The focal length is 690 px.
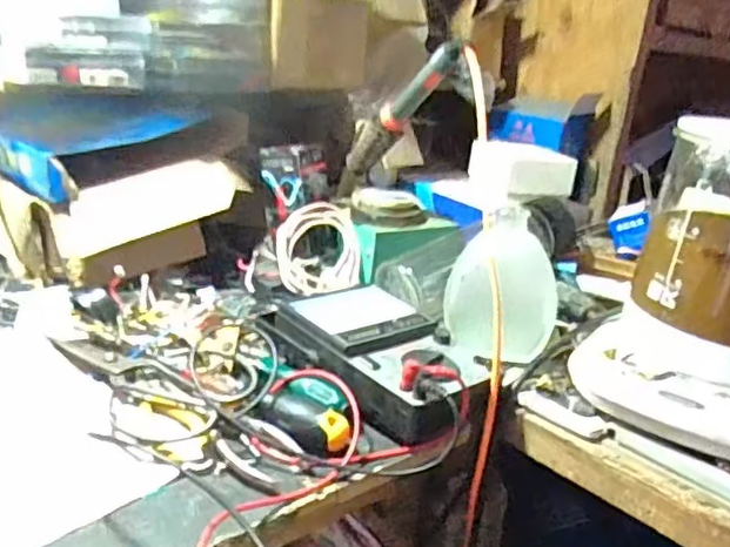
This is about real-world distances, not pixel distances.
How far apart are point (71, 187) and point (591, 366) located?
0.480 metres

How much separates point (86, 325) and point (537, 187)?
490 millimetres

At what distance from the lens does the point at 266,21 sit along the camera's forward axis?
2.311ft

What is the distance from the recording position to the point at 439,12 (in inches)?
39.68

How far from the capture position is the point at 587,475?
50.9cm

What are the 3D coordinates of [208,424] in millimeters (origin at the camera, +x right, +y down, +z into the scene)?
(-108, 104, 479)

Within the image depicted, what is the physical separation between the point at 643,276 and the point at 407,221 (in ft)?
0.772

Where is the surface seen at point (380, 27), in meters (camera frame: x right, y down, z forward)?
(0.020, -0.330, 0.930)

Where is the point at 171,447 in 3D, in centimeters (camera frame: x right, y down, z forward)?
(-13.0, 11.7, 46.5)

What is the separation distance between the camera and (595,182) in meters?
1.067

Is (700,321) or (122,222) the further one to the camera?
(122,222)

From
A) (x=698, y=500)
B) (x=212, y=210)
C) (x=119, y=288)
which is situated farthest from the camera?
(x=212, y=210)

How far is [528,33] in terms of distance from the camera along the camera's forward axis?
110.8 centimetres

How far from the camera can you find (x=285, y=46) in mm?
715

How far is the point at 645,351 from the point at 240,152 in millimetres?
470

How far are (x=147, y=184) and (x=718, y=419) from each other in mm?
534

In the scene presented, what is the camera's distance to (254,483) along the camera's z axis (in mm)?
452

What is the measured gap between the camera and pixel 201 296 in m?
0.687

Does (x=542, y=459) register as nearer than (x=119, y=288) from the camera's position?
Yes

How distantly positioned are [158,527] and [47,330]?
241 mm

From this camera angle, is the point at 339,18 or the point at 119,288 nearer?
the point at 119,288

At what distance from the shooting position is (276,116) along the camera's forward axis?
31.68 inches

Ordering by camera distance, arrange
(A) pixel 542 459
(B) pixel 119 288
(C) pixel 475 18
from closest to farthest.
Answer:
(A) pixel 542 459
(B) pixel 119 288
(C) pixel 475 18
